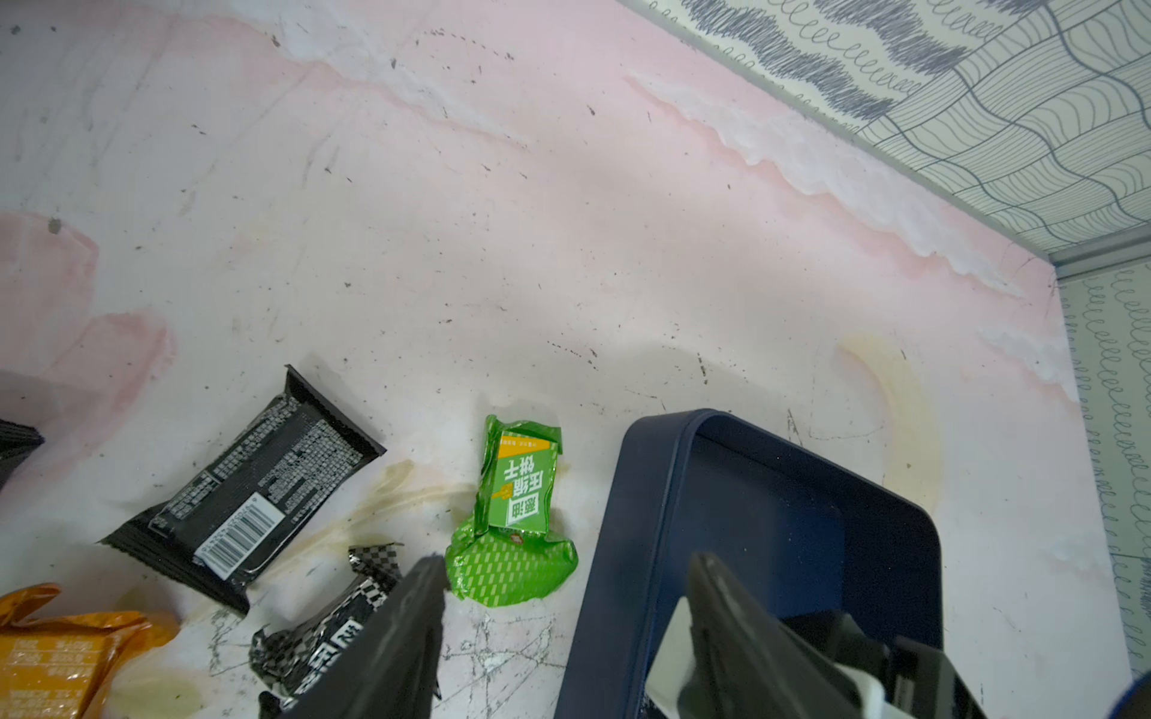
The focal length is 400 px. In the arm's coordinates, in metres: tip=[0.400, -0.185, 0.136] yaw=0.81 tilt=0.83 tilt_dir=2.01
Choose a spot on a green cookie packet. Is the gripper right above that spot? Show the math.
Green cookie packet: at (509, 560)
Spot straight below the gripper: (486, 530)
Error right in the picture ≈ 0.011 m
Error up in the picture ≈ -0.012 m
Picture right, in the arm's axes = (cos(yaw), sin(yaw)) = (cos(0.81), sin(0.81)) = (0.689, 0.724)
Picture up, in the arm's axes = (-sin(yaw), cos(yaw)) = (-0.724, 0.689)
Move = error right * picture right + error up * picture up = 0.011 * (0.689, 0.724) + (-0.012) * (-0.724, 0.689) = (0.016, 0.000) m
Goal = tip + move = (0.400, -0.185) + (0.016, 0.000) = (0.416, -0.185) m
Length of the move = sqrt(0.016^2 + 0.000^2) = 0.016 m
Lined up (within 0.02 m)? 0.016 < 0.02, so yes
